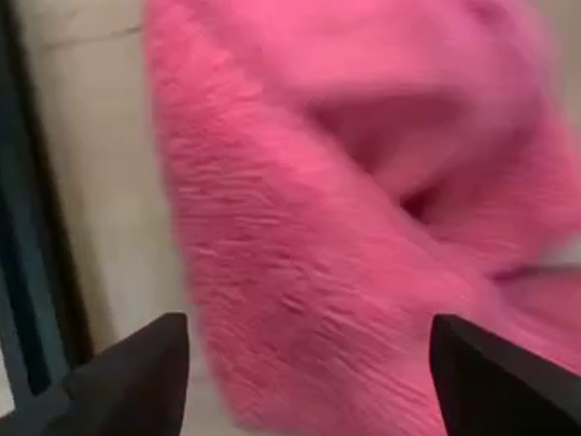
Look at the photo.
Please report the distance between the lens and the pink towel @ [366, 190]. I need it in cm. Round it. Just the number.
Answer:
14
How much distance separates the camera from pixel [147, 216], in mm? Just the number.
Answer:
186
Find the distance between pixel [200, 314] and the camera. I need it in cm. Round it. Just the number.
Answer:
15
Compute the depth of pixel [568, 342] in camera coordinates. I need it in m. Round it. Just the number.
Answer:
0.17
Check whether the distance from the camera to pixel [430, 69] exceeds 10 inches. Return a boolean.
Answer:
False
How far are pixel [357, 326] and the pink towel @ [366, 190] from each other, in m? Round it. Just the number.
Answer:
0.03
